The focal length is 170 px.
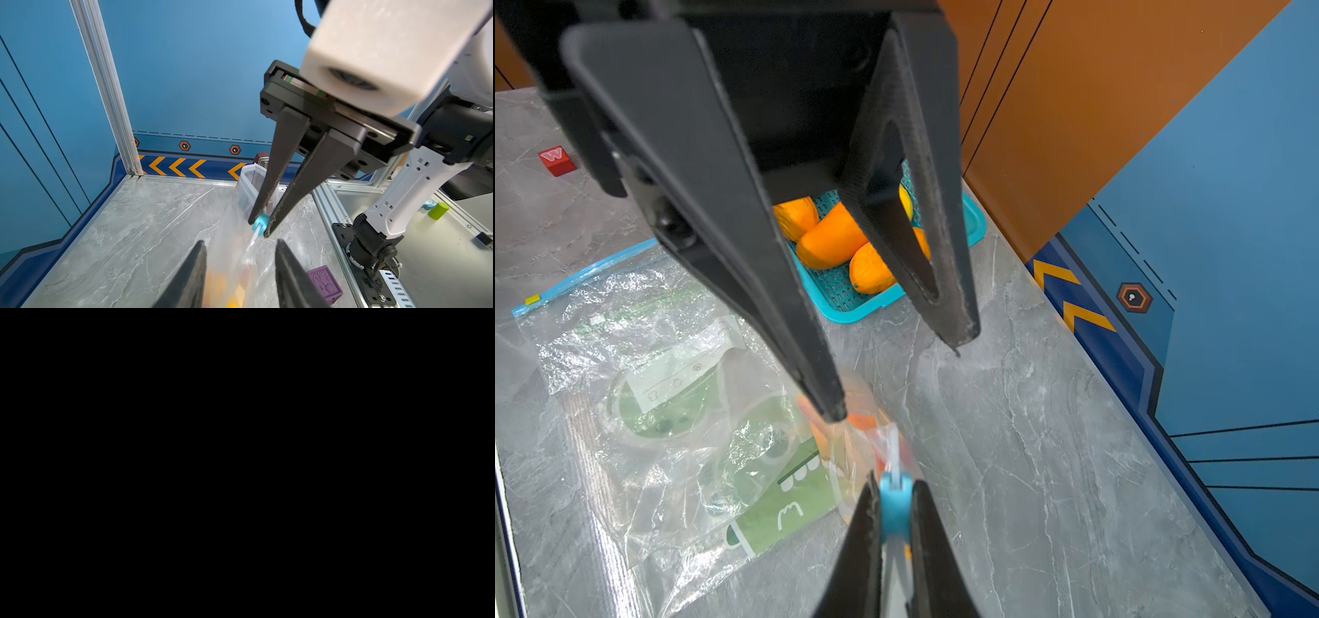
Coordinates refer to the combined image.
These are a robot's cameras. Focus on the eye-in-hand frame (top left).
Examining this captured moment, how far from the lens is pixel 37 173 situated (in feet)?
1.246

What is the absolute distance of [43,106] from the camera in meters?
0.381

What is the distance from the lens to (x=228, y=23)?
0.470 meters

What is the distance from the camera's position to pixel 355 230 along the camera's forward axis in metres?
0.432

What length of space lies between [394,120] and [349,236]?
55.3 cm

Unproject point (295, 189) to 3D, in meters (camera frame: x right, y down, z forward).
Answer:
(0.036, 0.024, 0.113)

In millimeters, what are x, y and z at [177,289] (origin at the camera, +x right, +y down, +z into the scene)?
(-23, 46, 62)

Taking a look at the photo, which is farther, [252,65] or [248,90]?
[248,90]

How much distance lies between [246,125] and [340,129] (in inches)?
20.77

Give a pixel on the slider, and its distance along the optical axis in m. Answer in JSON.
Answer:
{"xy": [260, 223], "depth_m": 0.120}

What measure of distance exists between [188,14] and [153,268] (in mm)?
616

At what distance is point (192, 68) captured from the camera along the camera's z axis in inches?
20.84

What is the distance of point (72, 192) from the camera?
46.7 centimetres

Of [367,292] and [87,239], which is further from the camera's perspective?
[87,239]

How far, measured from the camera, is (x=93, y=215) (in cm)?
54.3

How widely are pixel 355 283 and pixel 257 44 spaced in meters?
0.644

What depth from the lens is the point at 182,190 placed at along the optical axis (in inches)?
24.80

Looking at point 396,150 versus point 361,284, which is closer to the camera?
point 396,150
